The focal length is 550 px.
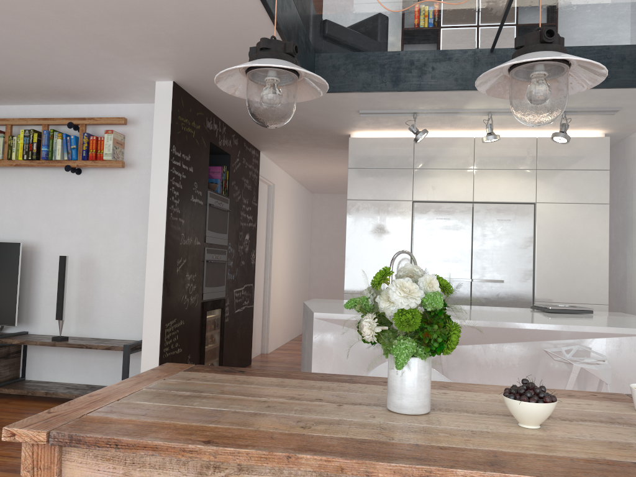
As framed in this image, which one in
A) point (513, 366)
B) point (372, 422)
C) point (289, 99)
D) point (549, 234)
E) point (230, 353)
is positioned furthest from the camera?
point (230, 353)

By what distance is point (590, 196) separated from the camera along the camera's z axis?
198 inches

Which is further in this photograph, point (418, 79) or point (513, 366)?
point (418, 79)

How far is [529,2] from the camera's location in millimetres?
3349

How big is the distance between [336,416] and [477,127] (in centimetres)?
412

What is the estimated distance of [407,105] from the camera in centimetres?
451

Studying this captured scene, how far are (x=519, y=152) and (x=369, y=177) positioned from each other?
1.41 metres

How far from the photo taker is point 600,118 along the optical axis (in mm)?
4704

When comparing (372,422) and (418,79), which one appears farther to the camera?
(418,79)

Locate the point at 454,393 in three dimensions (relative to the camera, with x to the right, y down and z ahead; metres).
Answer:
(0.47, 0.54, 1.92)

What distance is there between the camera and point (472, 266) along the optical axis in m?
5.18

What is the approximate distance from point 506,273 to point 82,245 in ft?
12.5

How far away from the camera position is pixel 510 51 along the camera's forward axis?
4026 millimetres

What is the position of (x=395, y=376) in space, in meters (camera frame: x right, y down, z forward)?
(0.23, 0.41, 1.63)

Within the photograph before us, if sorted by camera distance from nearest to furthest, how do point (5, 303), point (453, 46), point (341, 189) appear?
point (453, 46) → point (5, 303) → point (341, 189)

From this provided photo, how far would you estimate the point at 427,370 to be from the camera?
1625mm

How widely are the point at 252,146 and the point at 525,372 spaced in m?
3.99

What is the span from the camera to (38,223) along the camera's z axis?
190 inches

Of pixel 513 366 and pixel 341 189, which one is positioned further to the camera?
pixel 341 189

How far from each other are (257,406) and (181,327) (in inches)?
114

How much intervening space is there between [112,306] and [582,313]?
3.66 meters

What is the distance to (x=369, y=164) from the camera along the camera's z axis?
5373mm

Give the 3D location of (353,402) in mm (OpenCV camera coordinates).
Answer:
(113, 517, 1740)
